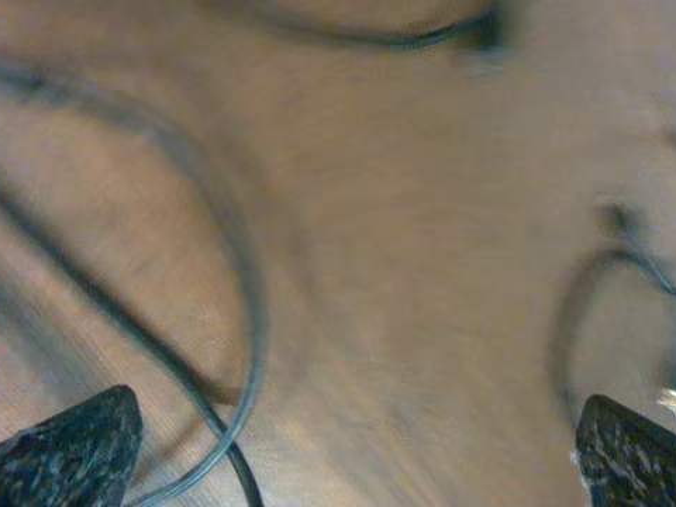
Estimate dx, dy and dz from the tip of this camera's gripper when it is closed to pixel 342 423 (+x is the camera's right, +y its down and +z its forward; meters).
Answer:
(-0.003, 0.053, 0.138)

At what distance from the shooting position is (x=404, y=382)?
24.4 cm

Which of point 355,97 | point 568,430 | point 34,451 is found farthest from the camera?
point 568,430

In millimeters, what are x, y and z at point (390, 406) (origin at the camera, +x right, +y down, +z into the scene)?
(28, 81, 242)

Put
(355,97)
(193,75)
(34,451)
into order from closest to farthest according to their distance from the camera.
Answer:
(34,451) < (193,75) < (355,97)

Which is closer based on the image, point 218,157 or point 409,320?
point 218,157

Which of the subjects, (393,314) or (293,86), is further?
(393,314)

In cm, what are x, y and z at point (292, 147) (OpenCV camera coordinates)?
(-2.1, -5.0, 21.7)

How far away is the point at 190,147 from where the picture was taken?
7.99 inches

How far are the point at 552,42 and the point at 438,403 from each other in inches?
8.71

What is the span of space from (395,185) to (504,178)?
7.0 cm

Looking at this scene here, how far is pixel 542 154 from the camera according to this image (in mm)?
265

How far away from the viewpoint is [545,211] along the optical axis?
10.55 inches

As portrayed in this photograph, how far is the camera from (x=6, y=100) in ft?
0.594

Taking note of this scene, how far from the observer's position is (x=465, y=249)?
251 mm

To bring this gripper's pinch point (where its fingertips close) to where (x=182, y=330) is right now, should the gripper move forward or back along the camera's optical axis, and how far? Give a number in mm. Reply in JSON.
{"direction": "forward", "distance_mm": 111}

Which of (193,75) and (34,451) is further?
(193,75)

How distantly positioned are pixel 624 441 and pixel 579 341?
0.758ft

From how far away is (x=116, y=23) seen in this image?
7.52 inches

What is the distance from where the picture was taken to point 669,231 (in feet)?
0.999

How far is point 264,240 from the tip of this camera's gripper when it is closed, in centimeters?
13.3

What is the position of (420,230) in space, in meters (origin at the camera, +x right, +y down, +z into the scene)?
(0.044, -0.012, 0.241)

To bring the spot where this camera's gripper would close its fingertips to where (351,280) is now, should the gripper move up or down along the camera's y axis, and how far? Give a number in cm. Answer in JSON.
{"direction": "up", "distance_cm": 2.0}

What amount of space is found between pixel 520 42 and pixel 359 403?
0.723 ft

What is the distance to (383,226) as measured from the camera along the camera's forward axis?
0.234 metres

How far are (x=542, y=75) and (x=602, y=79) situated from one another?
48 millimetres
